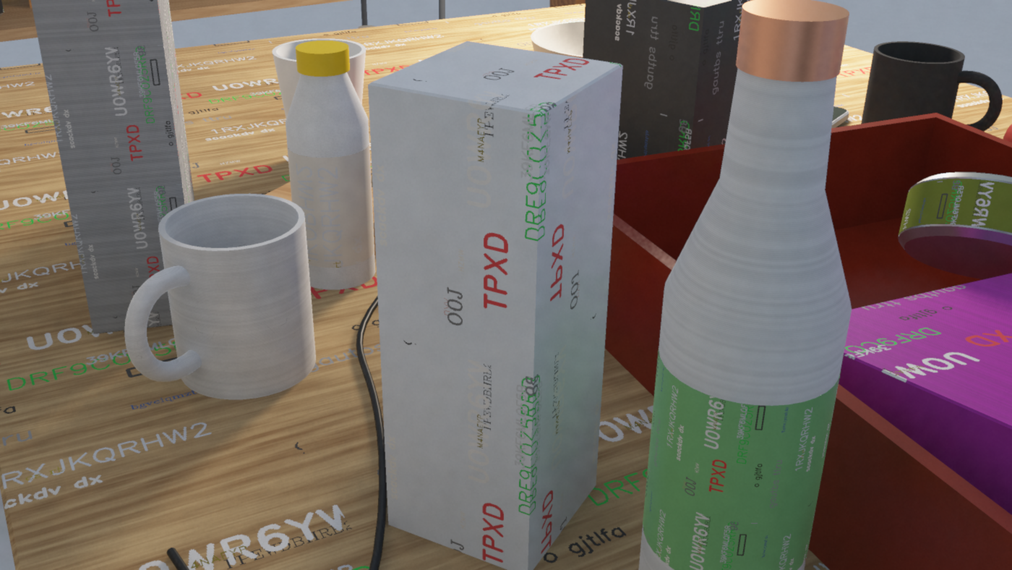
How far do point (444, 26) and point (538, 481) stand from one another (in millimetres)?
924

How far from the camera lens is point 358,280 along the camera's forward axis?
651mm

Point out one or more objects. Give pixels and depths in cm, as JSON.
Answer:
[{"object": "box", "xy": [493, 291], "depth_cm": 37.6}]

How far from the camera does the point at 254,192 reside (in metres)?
0.786

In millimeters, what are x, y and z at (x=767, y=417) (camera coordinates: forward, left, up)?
(334, -82, -42)

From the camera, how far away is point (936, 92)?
0.855 m

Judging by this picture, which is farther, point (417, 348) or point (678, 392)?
point (417, 348)

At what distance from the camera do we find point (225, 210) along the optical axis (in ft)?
1.847

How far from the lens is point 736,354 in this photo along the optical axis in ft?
1.070

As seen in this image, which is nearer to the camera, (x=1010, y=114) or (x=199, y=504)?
(x=199, y=504)

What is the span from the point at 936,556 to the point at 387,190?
23.3 centimetres

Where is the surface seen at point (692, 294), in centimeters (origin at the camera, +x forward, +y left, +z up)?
(33.3, -5.8, -0.3)

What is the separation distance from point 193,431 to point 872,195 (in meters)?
0.476

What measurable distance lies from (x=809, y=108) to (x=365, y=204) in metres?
0.373

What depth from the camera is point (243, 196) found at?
1.842ft

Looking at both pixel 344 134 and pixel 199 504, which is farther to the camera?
pixel 344 134

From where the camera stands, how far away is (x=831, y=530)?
42.7 centimetres

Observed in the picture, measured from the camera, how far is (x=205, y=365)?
1.745 feet
